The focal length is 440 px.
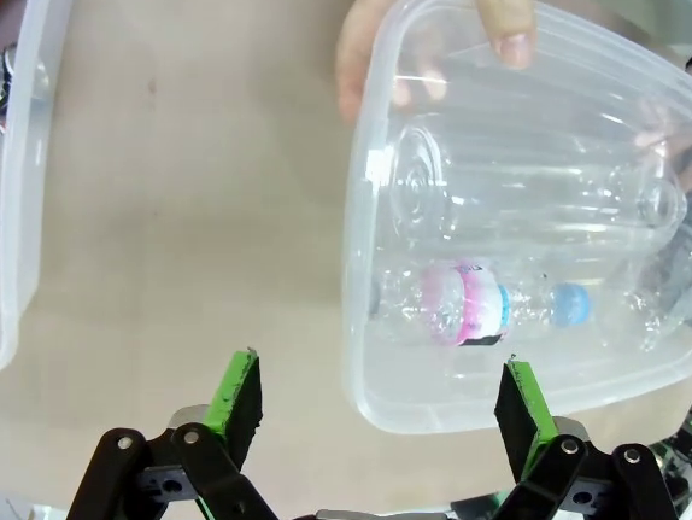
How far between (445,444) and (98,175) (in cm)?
44.7

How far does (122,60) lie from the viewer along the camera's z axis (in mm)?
272

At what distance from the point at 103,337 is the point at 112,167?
5.17 inches

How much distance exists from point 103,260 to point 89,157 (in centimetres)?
7.7

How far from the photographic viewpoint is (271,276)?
0.35 meters

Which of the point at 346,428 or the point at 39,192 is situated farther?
the point at 346,428

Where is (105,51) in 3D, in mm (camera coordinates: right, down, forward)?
(-179, -155, 265)

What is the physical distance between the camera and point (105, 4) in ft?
0.84

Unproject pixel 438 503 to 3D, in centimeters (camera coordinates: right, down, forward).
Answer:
(11.7, 30.9, 48.8)

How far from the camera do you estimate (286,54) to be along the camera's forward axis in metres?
0.32

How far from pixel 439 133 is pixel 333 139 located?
8.8cm

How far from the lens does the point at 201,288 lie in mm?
330

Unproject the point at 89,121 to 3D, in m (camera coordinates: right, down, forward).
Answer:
(-0.188, -0.102, 0.272)

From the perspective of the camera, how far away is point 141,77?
281 mm

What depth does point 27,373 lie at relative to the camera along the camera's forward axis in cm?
28.2

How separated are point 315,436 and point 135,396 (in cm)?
17.1

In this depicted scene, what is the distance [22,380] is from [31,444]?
6.4 centimetres

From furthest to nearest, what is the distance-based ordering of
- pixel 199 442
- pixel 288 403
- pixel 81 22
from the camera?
pixel 288 403
pixel 81 22
pixel 199 442

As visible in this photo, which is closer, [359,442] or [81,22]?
[81,22]

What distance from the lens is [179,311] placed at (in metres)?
0.33

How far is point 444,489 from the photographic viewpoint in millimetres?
488

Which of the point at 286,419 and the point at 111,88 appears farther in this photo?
the point at 286,419

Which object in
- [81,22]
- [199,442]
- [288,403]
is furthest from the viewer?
[288,403]
